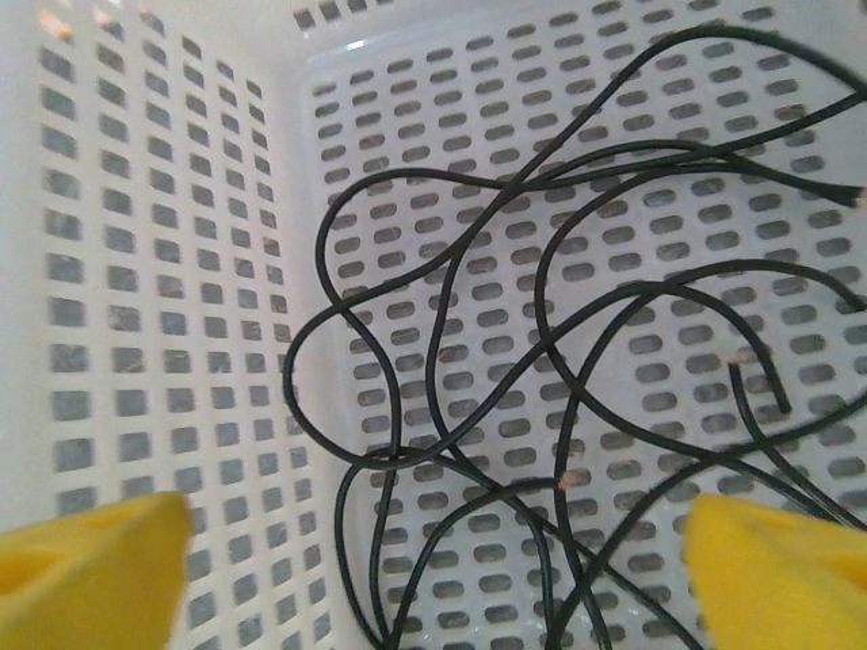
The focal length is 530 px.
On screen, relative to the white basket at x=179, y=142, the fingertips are lower.
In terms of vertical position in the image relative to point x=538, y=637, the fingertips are further up.
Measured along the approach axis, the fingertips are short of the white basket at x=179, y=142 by 9.1 centimetres.
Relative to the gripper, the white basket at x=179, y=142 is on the left.
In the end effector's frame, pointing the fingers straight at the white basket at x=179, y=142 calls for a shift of 7.5 centimetres left and 5.2 centimetres up.
